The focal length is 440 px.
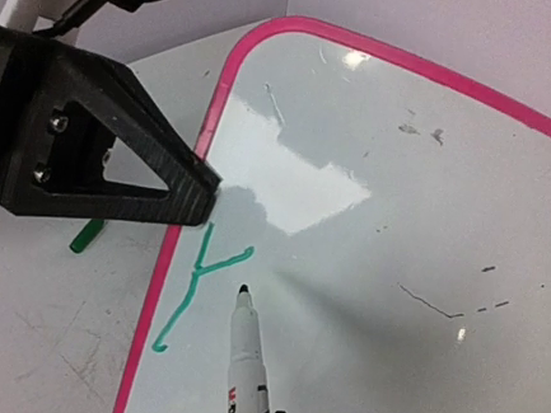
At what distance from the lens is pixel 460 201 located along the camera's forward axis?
129 millimetres

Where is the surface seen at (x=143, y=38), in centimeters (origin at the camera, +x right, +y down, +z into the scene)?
(-20.4, -26.6, 63.5)

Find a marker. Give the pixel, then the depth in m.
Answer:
[247,355], 0.107 m

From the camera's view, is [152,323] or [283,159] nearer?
[283,159]

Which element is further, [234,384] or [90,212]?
[90,212]

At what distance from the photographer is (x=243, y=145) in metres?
0.147

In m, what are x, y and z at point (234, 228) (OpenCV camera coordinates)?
(-0.014, 0.008, 0.152)

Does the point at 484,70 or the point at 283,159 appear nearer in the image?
the point at 283,159

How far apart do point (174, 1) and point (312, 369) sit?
632 millimetres

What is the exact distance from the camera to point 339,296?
0.144 metres

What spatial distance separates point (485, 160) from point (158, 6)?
0.620 m

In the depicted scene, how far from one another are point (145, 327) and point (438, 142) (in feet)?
0.431

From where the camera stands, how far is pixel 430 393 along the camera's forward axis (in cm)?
13.9

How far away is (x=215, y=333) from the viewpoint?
16.1 cm

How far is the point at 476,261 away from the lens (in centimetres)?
12.9

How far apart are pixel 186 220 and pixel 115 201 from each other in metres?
0.027

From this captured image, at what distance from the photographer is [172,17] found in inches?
25.28

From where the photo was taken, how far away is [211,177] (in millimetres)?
152
